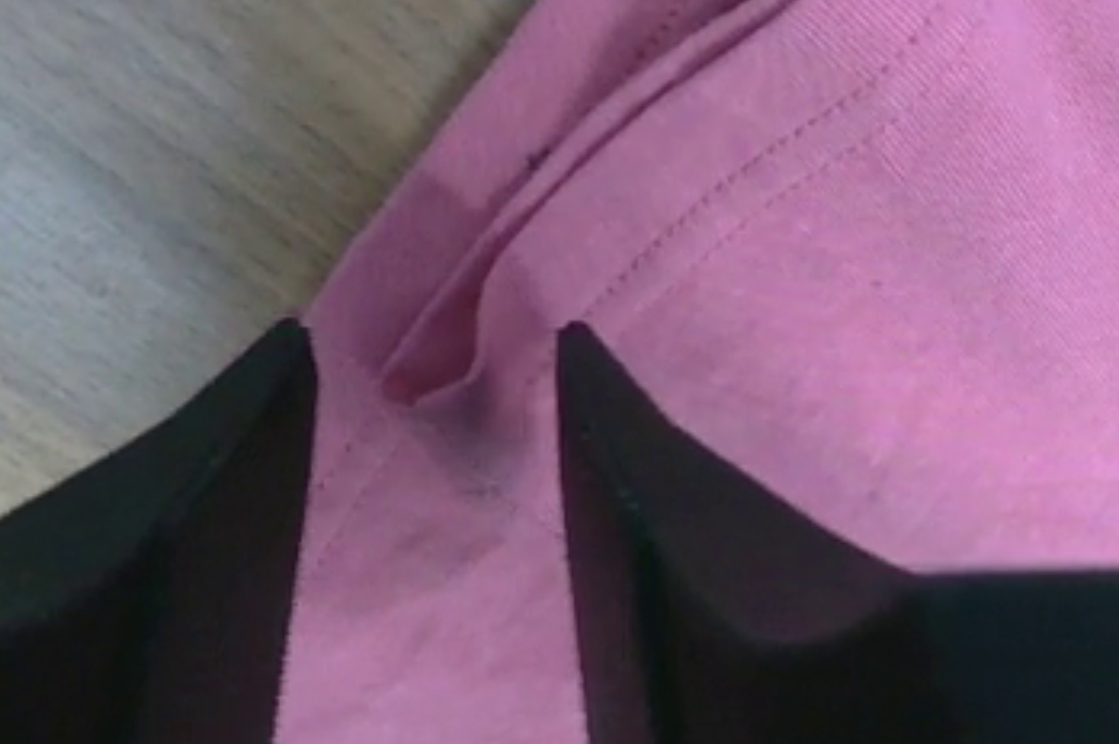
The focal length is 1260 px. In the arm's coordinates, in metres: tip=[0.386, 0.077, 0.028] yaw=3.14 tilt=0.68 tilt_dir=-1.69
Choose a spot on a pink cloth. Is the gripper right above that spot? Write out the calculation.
Pink cloth: pixel (1001, 152)
Spot straight below the gripper: (425, 303)
Error right in the image: about 0.074 m
Error up in the image: about 0.019 m
Image right, in the arm's axes = (cos(yaw), sin(yaw)) = (cos(3.14), sin(3.14)) = (-1.000, 0.002)
Image up, in the arm's axes = (-sin(yaw), cos(yaw)) = (-0.002, -1.000)
Move = error right * image right + error up * image up = 0.074 * (-1.000, 0.002) + 0.019 * (-0.002, -1.000) = (-0.074, -0.019) m
New position = tip + move = (0.386, 0.077) + (-0.074, -0.019) = (0.312, 0.058) m
Distance to move = sqrt((-0.074)^2 + (-0.019)^2) = 0.076 m
Lined up (within 0.02 m)? 0.076 >= 0.02, so no
